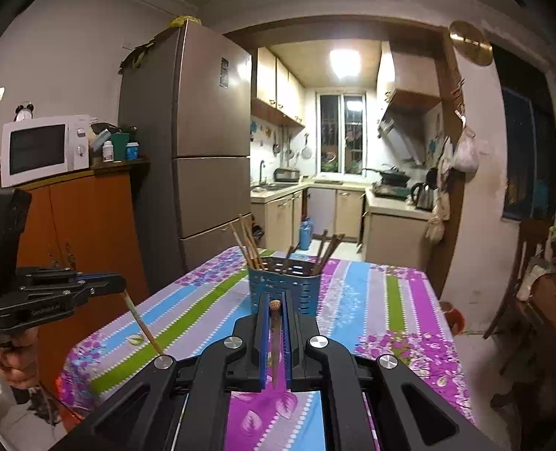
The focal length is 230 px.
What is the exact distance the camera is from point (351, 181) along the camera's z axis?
325.2 centimetres

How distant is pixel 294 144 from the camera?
3.458 metres

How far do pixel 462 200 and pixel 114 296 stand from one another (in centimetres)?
194.8

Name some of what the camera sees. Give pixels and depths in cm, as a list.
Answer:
- tall fridge [204, 141]: 96.9 cm

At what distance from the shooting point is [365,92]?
2921 millimetres

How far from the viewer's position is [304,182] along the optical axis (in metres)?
3.272

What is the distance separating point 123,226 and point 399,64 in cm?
202.2

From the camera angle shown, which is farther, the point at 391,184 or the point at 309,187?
the point at 309,187

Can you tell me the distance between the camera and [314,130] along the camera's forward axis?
131.73 inches

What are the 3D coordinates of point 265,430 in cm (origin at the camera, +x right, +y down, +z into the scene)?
(-1.5, 29.0, 22.4)

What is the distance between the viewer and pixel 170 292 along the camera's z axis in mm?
591

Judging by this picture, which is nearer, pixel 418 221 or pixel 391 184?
pixel 418 221

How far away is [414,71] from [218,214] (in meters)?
1.686

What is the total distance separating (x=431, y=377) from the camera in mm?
276

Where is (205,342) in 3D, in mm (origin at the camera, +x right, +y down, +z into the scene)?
(-151, 241, 410)

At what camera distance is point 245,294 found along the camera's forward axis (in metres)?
0.595

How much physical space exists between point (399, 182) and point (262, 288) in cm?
202.1

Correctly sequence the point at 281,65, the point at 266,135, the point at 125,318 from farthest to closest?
the point at 266,135 → the point at 281,65 → the point at 125,318
